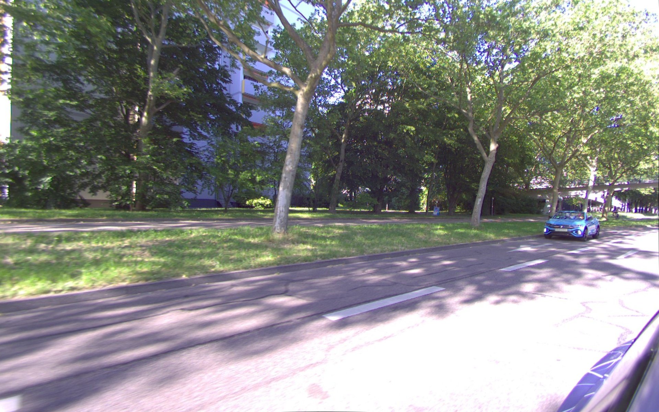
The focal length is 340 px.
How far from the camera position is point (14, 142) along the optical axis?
59.0 feet

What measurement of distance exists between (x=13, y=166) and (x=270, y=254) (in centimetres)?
1378

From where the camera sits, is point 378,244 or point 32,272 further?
point 378,244

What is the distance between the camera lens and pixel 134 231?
9830 mm

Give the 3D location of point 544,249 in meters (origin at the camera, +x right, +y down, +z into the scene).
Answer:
(7.98, 1.67, 12.38)

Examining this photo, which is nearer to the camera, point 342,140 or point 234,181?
point 234,181

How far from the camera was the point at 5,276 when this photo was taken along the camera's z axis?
5.43 metres

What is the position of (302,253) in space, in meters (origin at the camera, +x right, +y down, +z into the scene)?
(-0.59, 1.29, 8.97)

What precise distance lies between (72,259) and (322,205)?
3432 cm

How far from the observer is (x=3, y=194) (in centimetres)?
1487

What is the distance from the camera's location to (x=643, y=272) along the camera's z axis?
8.14m

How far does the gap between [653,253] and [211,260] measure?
14.4 meters

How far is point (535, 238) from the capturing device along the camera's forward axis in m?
17.1

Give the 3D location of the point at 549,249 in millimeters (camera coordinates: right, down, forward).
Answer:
(8302, 1670, 12614)

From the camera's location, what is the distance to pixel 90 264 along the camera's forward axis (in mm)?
6458

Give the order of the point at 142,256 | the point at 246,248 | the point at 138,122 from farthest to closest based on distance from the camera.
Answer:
1. the point at 138,122
2. the point at 246,248
3. the point at 142,256

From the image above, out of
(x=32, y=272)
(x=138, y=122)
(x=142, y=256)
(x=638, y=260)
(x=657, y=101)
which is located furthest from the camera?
(x=657, y=101)

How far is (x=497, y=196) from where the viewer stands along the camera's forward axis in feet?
133

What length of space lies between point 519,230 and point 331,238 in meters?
12.1

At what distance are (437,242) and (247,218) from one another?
917 centimetres

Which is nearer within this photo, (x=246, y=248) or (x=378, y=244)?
(x=246, y=248)

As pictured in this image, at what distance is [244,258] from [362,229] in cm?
681

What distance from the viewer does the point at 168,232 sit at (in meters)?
10.1
